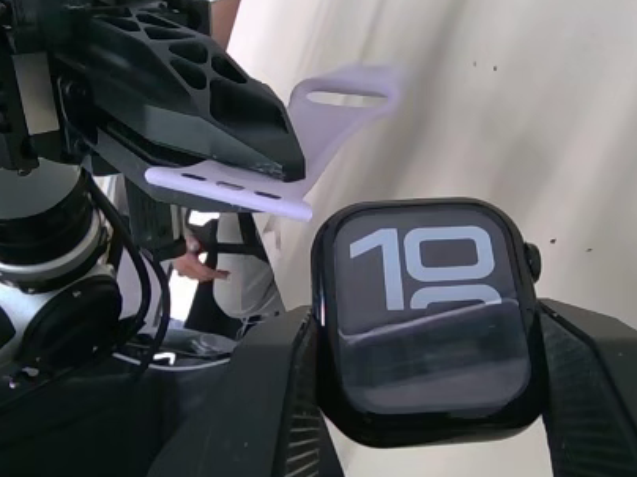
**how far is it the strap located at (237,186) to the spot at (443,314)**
0.043 m.

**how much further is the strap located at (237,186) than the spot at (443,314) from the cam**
0.020 m.

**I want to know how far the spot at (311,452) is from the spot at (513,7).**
0.180 m.

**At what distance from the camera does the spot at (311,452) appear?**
0.079 m.

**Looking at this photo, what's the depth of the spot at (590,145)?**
0.162 m.

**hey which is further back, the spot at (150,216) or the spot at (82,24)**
The spot at (150,216).

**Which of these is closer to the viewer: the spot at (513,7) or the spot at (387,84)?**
The spot at (387,84).

